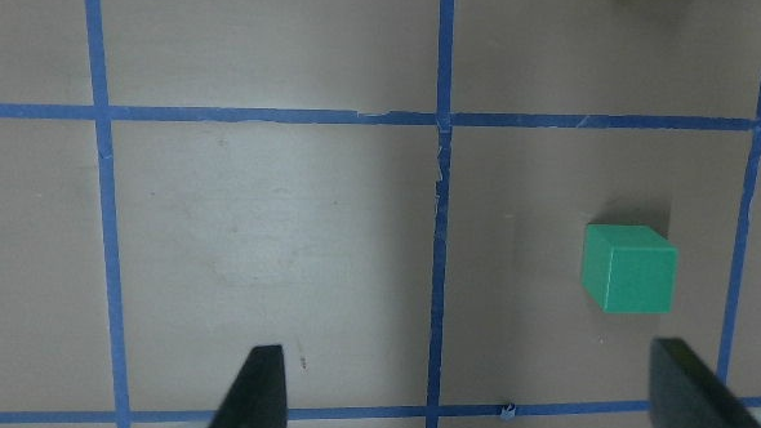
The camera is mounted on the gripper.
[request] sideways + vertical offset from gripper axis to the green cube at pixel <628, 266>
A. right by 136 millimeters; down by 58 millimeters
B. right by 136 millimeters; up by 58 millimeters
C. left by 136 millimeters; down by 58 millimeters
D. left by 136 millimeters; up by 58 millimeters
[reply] A
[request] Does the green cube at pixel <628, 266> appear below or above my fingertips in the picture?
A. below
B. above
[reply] B
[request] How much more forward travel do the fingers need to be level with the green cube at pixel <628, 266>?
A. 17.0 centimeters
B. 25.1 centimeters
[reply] B
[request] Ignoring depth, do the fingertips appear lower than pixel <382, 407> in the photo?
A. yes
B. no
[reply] B
